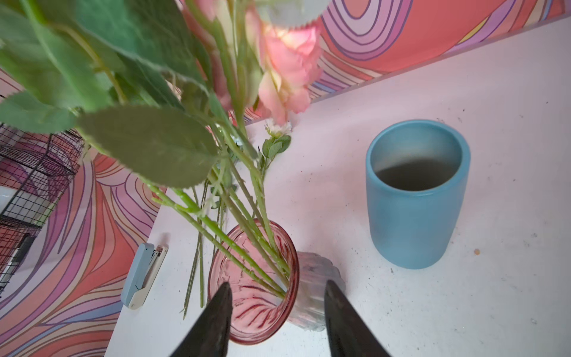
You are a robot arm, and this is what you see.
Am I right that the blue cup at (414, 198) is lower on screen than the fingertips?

No.

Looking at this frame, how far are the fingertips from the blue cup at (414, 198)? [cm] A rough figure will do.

13 cm.

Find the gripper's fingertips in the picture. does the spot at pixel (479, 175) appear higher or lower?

Higher.

